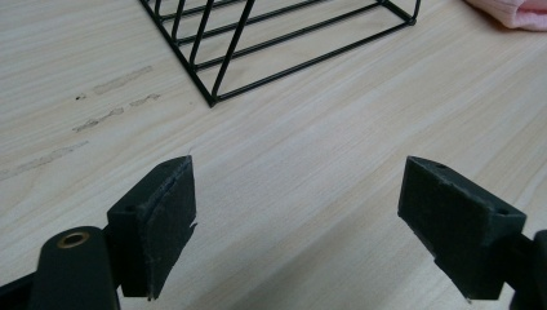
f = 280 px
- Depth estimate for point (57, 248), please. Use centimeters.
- ~5.8 cm
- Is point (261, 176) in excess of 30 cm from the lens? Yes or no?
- no
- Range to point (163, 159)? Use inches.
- ~6.2 in
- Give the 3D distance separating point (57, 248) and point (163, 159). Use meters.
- ~0.103 m
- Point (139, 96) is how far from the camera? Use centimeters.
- ~18.1 cm
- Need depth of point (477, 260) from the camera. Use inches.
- ~2.6 in
